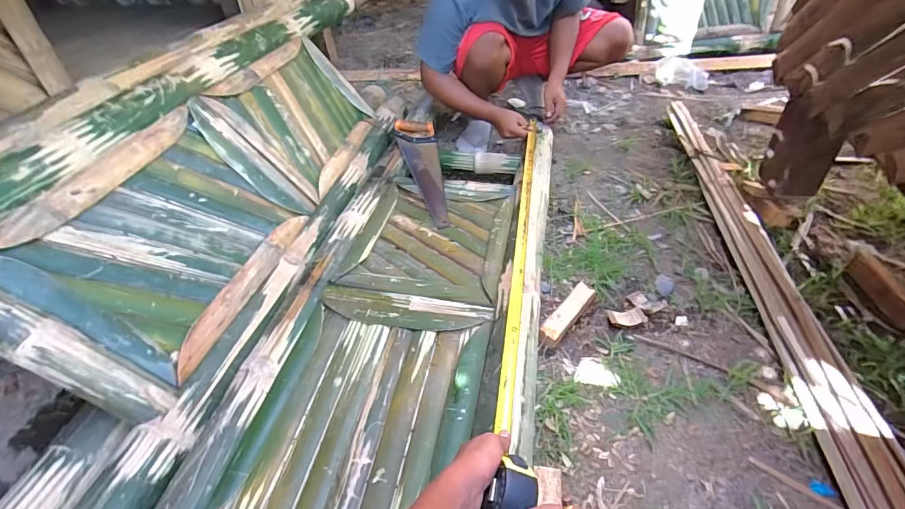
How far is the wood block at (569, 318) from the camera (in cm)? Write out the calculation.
Opposite edges: (590, 286), (541, 345)
Real span: about 16.6 cm
Span in the image = sqrt((590 - 541)^2 + (345 - 286)^2) = 77 px
Focal length: about 430 px
Depth = focal length * real span / span in the image = 430 * 16.6 / 77 = 92.7 cm
